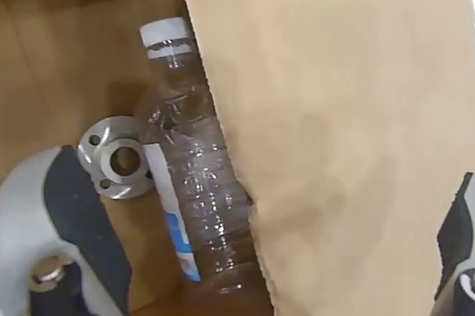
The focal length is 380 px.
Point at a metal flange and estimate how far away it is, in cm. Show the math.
Pixel: (116, 156)
Endpoints: (105, 119), (123, 200)
Size in the image = sqrt((123 - 105)^2 + (200 - 119)^2) = 83 px
Real size: about 5.2 cm
Depth = focal length * real size / size in the image = 380 * 5.2 / 83 = 23.8 cm
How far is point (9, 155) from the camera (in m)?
0.222
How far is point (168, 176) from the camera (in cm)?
21.5
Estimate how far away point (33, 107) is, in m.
0.224
